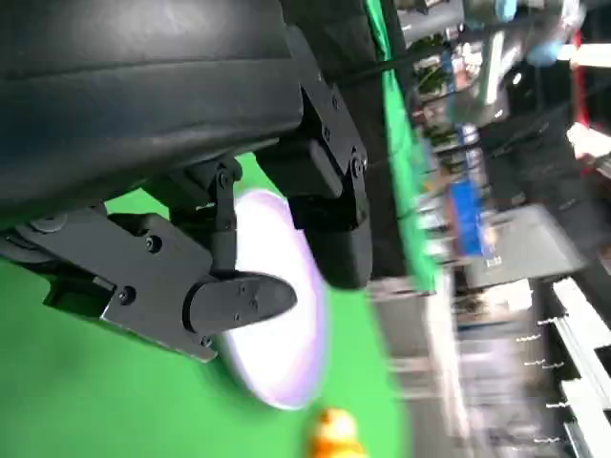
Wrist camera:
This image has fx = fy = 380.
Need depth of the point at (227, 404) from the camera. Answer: 28.2 cm.
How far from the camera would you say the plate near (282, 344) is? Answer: 36.1 cm.
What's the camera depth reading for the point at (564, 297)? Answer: 366.5 cm.
